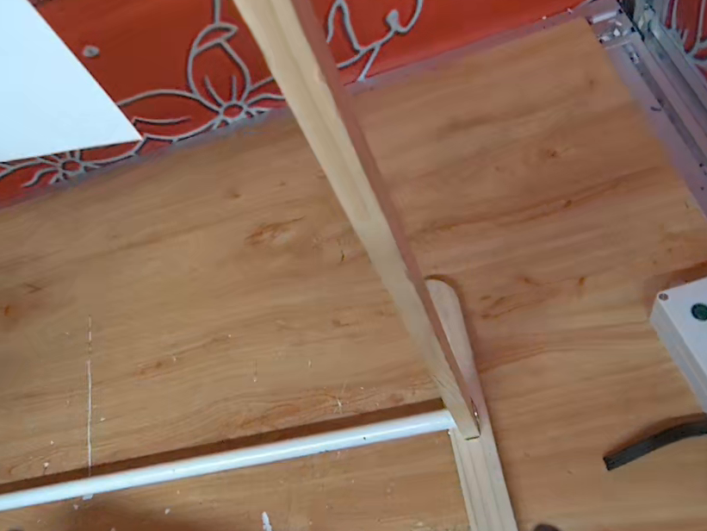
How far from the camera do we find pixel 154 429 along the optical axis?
0.510m

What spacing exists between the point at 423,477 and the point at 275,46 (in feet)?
1.214

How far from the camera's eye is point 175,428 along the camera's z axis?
19.92 inches

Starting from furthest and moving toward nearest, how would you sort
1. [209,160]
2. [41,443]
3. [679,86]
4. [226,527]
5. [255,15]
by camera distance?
1. [209,160]
2. [679,86]
3. [41,443]
4. [226,527]
5. [255,15]

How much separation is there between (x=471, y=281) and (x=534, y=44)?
27.4 cm

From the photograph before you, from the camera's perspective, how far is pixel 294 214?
59.1 centimetres

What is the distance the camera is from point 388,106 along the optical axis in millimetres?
637

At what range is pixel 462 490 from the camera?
42.5 centimetres

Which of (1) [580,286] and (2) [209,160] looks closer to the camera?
(1) [580,286]

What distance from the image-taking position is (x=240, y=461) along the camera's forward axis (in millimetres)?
461

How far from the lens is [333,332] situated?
51.7 cm

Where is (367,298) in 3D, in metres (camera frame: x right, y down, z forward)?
(0.009, 0.026, 0.524)

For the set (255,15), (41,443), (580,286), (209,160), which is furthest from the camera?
(209,160)

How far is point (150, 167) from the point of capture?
68.0 centimetres

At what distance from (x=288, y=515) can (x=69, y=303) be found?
332mm

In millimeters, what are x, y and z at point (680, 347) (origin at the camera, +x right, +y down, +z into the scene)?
(217, 50, 427)

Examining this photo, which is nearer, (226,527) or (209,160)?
(226,527)

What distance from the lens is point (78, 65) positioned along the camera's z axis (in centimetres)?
17.7

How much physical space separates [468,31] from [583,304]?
1.109 feet

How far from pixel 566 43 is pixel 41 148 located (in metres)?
0.551

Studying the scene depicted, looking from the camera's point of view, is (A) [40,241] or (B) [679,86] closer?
(B) [679,86]

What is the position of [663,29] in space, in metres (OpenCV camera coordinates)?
(0.312, -0.227, 0.625)
